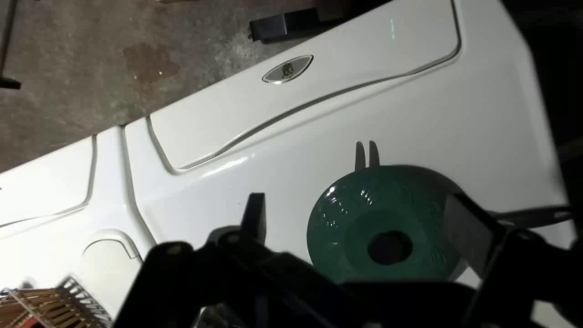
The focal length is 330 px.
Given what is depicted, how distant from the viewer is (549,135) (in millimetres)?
495

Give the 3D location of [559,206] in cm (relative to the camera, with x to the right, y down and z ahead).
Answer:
(37.1, 5.7, 46.7)

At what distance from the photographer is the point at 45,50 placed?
151.1 cm

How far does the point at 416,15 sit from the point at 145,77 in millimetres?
1301

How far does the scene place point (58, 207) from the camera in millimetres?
644

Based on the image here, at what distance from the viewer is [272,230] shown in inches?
23.13

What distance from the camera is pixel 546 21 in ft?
3.86

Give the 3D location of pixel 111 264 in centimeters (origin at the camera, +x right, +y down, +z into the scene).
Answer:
(-34.7, 18.9, 63.7)

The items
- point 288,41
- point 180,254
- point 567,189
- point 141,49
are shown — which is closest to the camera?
point 180,254

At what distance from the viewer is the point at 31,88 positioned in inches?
61.72

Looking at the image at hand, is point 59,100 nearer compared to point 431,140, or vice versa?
point 431,140

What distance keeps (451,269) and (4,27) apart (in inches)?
78.59

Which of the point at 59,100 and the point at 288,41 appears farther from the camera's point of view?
the point at 59,100

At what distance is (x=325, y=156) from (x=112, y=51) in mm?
1349

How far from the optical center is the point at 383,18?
523mm

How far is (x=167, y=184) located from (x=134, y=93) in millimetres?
1100

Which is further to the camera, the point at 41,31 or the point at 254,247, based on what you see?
the point at 41,31

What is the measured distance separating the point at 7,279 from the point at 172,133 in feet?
1.56

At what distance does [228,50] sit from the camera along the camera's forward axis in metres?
1.40

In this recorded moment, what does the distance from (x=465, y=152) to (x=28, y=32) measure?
1.85 metres

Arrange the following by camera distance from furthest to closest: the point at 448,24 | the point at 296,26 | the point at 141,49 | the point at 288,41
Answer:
the point at 141,49 → the point at 288,41 → the point at 296,26 → the point at 448,24

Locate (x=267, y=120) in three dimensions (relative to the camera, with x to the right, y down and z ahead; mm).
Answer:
(-44, -75, 558)

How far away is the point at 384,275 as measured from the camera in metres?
0.52
